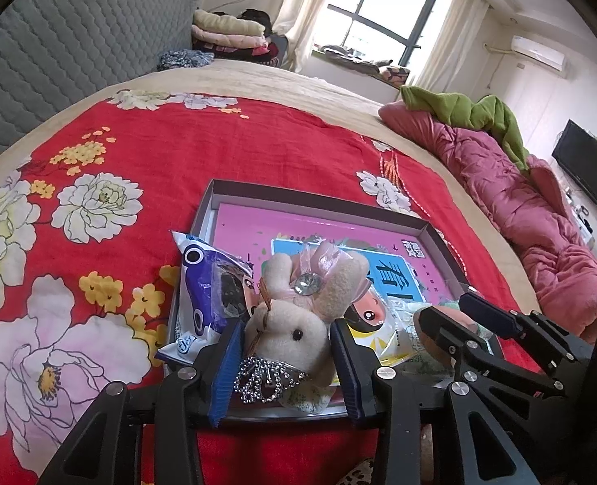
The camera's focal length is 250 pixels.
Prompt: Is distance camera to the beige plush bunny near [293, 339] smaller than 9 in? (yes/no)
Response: yes

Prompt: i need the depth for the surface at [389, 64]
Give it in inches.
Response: 87.8

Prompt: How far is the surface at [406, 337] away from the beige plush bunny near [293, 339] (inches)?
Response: 3.7

